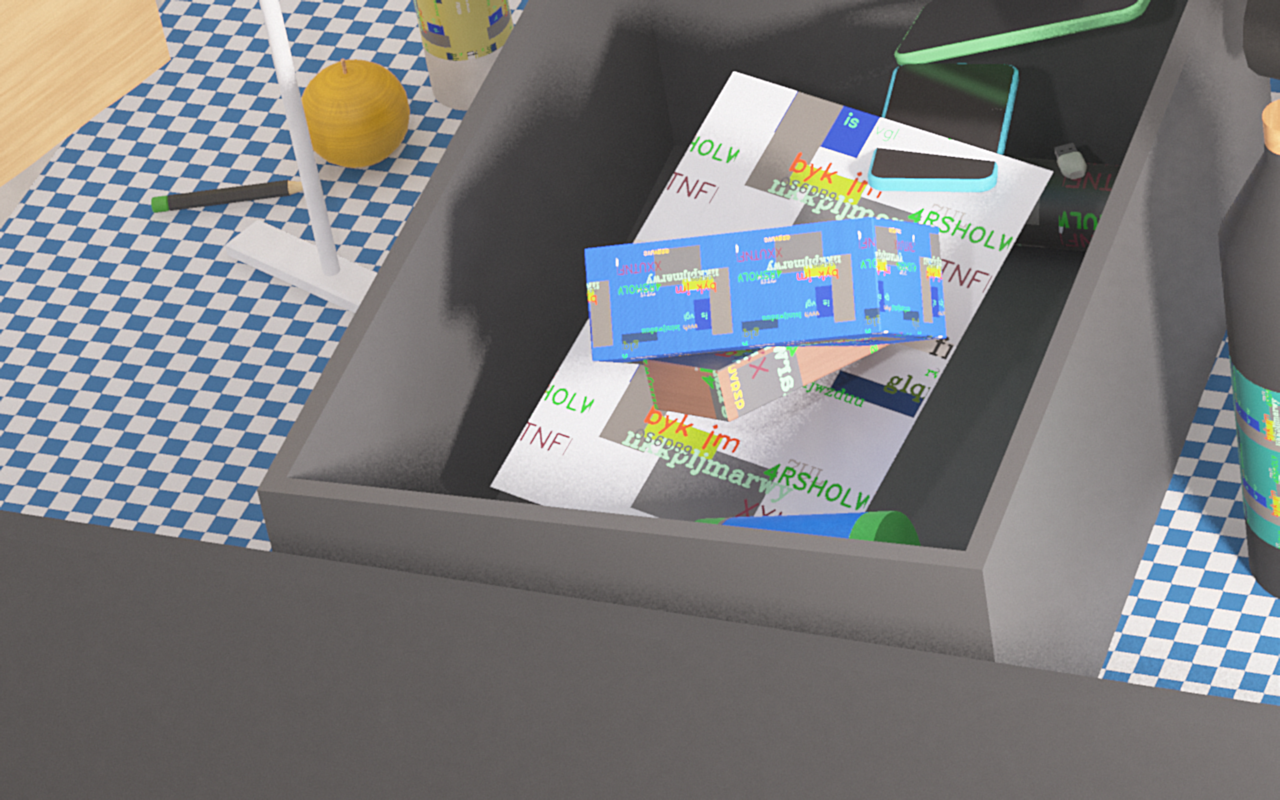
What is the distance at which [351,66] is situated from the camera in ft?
10.969

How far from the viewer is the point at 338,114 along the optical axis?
10.907 ft

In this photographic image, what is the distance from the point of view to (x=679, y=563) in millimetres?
2722

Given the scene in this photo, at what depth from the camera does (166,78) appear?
3.476 metres

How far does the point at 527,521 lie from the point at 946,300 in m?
0.331

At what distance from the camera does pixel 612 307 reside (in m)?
2.847

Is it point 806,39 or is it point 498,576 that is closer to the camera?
point 498,576

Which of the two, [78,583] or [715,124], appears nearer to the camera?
[78,583]

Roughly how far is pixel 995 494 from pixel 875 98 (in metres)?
0.606

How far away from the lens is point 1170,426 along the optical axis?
9.870 ft

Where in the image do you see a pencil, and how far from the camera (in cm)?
[225,195], 335.2 cm

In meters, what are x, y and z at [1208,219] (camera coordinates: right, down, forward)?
(0.329, -0.105, 3.048)

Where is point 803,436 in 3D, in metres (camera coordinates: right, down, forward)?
(0.091, 0.020, 2.920)

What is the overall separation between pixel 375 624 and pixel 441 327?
0.350 metres

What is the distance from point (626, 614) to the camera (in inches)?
103.01

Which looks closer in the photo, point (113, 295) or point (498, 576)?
point (498, 576)

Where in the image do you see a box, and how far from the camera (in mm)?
(767, 290), 2805 mm

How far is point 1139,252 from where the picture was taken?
2900 mm

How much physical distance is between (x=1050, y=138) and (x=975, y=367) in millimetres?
188
